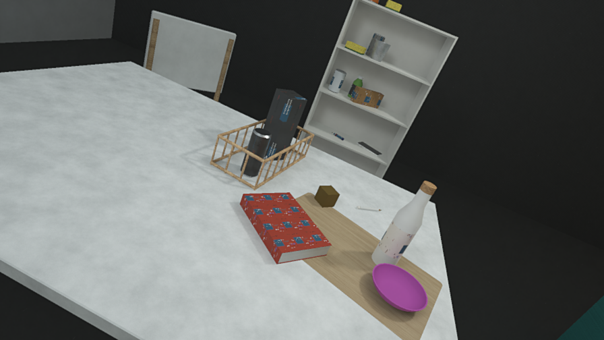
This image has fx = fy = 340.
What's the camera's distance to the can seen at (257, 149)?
Approximately 92.3 cm.

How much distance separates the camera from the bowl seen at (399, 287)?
Approximately 77.5 cm.

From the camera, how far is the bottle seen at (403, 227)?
Approximately 76.9 cm.

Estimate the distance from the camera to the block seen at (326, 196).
Approximately 95.1 cm.

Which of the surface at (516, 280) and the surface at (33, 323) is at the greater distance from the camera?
The surface at (516, 280).

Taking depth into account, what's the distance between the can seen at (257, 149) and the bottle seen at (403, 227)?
Approximately 42.2 cm.

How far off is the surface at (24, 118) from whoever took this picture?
Approximately 82.7 cm.

